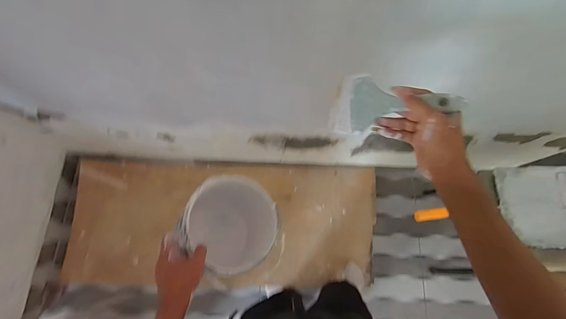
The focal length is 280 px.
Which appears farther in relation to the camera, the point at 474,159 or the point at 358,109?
the point at 474,159

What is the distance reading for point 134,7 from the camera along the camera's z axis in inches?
41.13

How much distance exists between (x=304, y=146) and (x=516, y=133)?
84.3 centimetres

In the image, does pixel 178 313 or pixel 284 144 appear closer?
pixel 178 313

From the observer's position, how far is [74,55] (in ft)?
3.464

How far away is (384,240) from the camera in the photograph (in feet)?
5.503

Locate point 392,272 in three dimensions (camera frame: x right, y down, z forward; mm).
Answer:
(600, 620, 1549)

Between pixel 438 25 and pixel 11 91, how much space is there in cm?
142.8

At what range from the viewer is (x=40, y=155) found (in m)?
1.358

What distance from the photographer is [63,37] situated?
1011 millimetres

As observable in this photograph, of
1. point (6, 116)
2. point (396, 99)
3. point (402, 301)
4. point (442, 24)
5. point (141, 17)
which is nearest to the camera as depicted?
point (396, 99)

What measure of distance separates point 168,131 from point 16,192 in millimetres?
704

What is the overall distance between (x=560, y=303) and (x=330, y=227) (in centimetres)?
126.1

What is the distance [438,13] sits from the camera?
0.632 m

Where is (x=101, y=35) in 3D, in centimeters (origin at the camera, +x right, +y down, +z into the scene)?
(-67.1, -45.8, 104.6)

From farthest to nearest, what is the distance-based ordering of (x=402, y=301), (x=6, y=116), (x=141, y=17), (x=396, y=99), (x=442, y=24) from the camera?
1. (x=402, y=301)
2. (x=6, y=116)
3. (x=141, y=17)
4. (x=442, y=24)
5. (x=396, y=99)

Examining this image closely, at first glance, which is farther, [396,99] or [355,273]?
[355,273]

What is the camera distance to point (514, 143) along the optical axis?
3.844ft

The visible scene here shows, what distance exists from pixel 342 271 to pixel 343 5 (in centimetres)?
122.2

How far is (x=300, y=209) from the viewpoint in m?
1.523

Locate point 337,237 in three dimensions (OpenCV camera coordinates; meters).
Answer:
(0.297, 0.427, 1.541)

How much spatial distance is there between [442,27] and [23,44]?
1319 millimetres

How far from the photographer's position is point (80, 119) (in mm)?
1188
